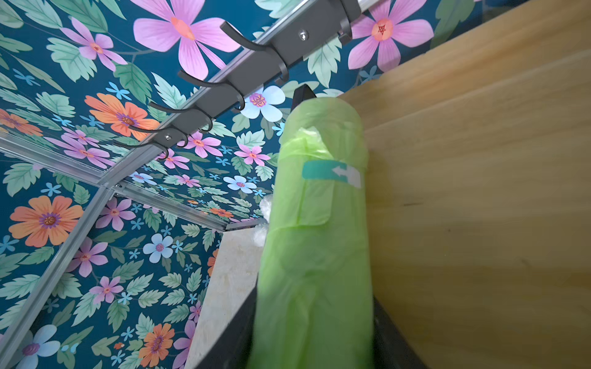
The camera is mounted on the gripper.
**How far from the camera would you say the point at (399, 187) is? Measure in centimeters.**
11.8 centimeters

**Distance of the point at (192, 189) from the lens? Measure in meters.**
0.627 meters

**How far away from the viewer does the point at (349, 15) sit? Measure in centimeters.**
18.0 centimeters

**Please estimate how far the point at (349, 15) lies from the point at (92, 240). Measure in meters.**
0.803 meters

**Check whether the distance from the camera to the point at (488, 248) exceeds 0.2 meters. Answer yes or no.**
no

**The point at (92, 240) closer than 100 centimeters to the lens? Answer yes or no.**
yes

